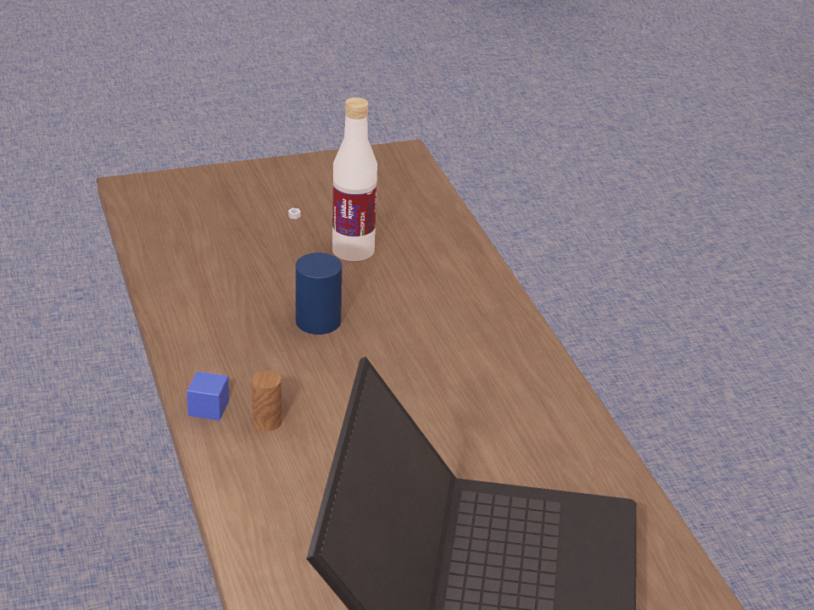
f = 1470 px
the cube at pixel (208,396) distance from the bottle at pixel (354,187) = 0.4 m
further back: the point at (471,586) or the cylinder at pixel (318,293) = the cylinder at pixel (318,293)
greater camera distance (the point at (369,430), the bottle at pixel (354,187)) = the bottle at pixel (354,187)
distance from camera to the cube at pixel (208,396) = 1.7 m
depth of the point at (546,510) = 1.6 m
camera range to the point at (488,349) = 1.9 m
